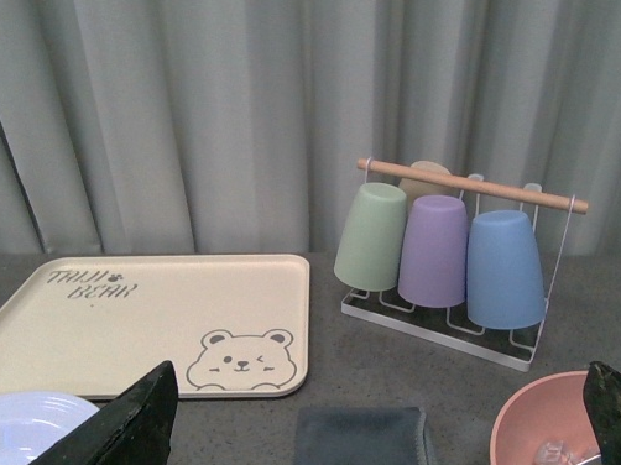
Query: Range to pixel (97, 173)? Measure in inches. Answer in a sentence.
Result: Relative to the camera, pixel (97, 173) sits at a depth of 28.8 in.
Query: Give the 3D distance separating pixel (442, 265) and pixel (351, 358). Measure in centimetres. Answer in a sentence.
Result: The segment joining pixel (442, 265) and pixel (351, 358) has a length of 14.4 cm.
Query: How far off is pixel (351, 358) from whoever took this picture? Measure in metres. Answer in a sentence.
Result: The distance from the camera to pixel (351, 358) is 0.543 m.
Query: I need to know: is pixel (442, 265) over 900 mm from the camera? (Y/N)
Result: N
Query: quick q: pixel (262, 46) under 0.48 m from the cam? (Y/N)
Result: N
